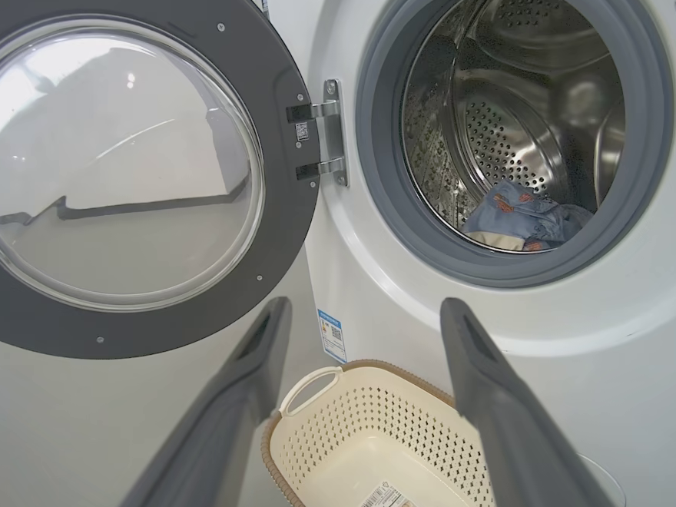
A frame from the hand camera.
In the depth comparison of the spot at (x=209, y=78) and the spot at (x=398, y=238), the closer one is the spot at (x=209, y=78).
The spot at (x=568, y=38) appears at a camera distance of 21.0 inches.
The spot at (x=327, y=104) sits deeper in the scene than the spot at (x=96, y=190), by 3.7 inches.
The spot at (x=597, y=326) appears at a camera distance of 13.9 inches.
